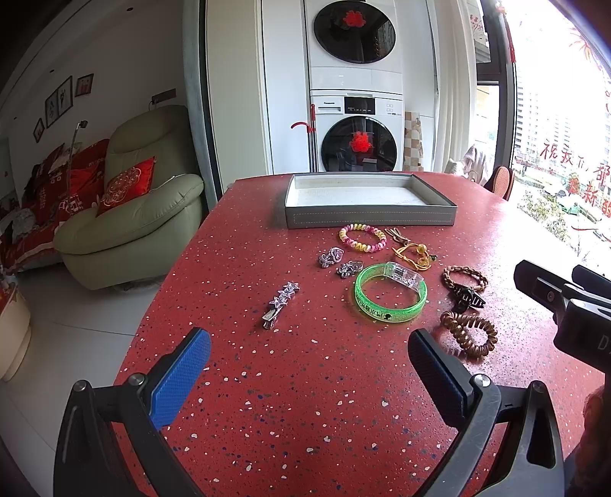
Question: Checking: how far is the red speckled table at (305, 382) from my camera right now in m?
Answer: About 0.161 m.

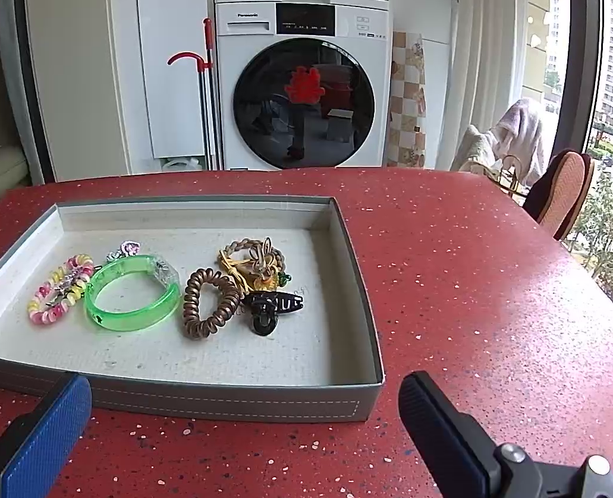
Question: Checking: how far is the black clip at (274, 309) from my camera right now in m?
Answer: About 0.232 m.

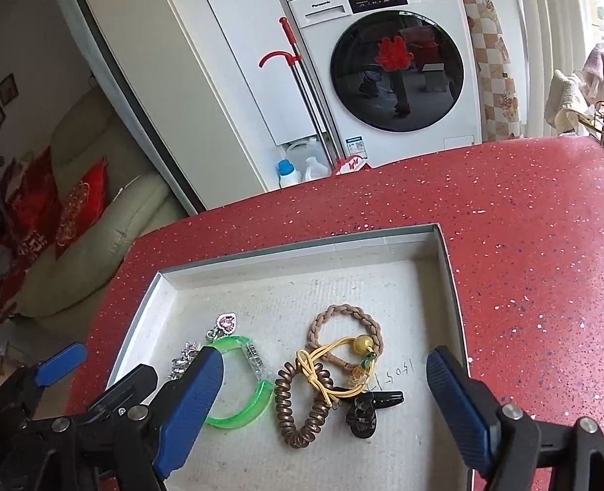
Question: Checking: how far is the red speckled table at (576, 255) from my camera right now in m?
Answer: About 0.171 m.

